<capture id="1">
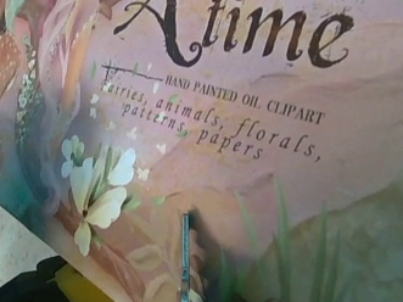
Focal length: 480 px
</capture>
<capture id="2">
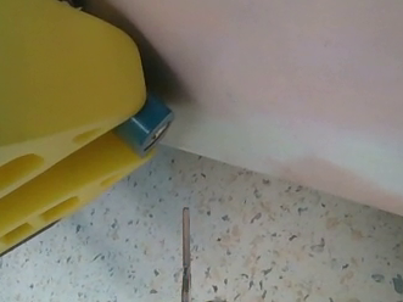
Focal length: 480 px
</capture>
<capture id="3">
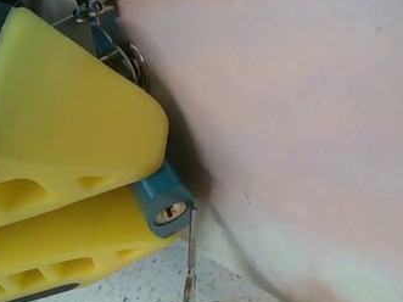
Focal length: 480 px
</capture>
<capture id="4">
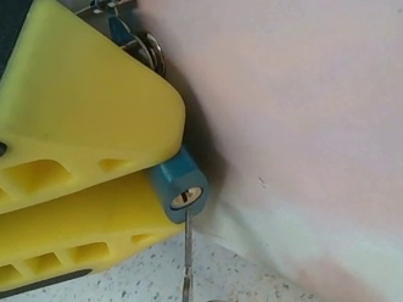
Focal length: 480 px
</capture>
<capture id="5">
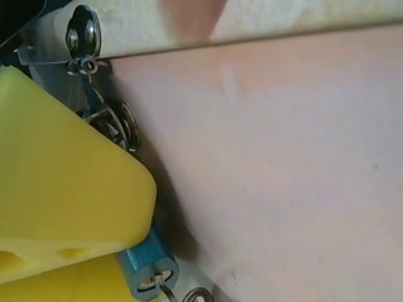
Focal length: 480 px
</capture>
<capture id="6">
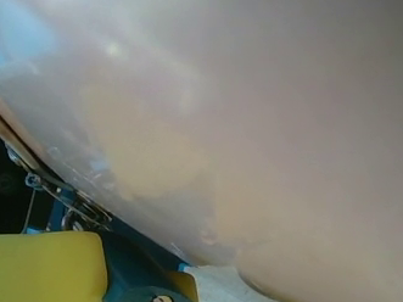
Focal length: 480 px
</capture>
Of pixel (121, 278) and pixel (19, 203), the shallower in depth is pixel (121, 278).
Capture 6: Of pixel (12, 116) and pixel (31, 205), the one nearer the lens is pixel (12, 116).
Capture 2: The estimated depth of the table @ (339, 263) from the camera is 14.7 centimetres.
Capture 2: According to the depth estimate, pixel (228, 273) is 17.1 centimetres from the camera.
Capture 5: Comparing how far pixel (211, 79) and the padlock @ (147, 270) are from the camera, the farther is the padlock @ (147, 270).
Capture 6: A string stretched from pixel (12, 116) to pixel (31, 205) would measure 10.5 centimetres.
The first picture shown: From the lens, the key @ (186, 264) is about 10.2 centimetres away.
